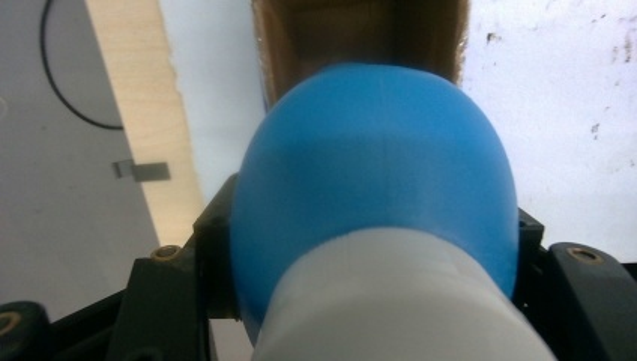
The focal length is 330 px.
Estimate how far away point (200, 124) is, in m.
0.345
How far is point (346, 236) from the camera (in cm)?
7.2
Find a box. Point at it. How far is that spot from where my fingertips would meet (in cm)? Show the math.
Where the fingertips would meet: pixel (346, 202), depth ≈ 11.4 cm
Box: pixel (317, 33), depth ≈ 30.4 cm
Forward = object depth − fingertip depth = 30.4 − 11.4 = 19.0 cm
Right of the fingertips ≈ -1.1 cm
Down from the fingertips ≈ -14.5 cm
Distance = √(forward² + right² + down²) = √(19.0² + (-1.1)² + (-14.5)²) = 23.9 cm
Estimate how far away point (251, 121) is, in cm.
33.9
